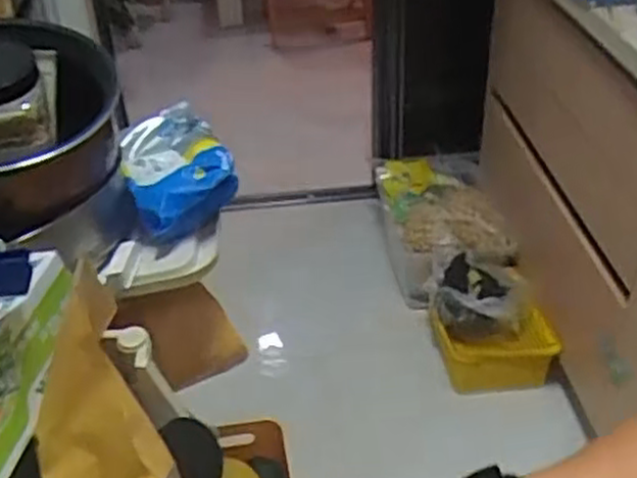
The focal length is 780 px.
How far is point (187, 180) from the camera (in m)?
0.790
